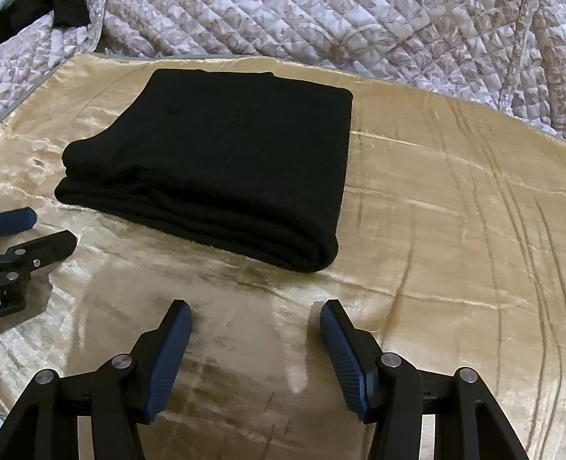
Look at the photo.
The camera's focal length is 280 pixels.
> If I drew a straight line from point (x=135, y=317) to point (x=104, y=238), how long would it be (centimeters)? Answer in JSON.
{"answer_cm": 6.3}
> Please determine whether point (x=104, y=238) is closer to the camera than point (x=354, y=55). Answer in JSON.
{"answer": true}
> Is point (x=291, y=422) in excess of 20cm from the lens? Answer in JSON.
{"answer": false}
> Measure point (x=188, y=388) to point (x=121, y=125), straight line. (Unit: centimeters) Answer in JSON.
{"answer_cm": 19.8}
> How far back from the lens is point (x=135, y=317) (centimeters)? Answer in JSON.
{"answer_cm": 11.6}
> Point (x=188, y=388) is how far from the camera (centimeters)? Answer in JSON.
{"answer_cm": 9.6}
> Depth of point (x=121, y=125) from the viewer (centimeters)? Answer in JSON.
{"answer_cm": 18.6}
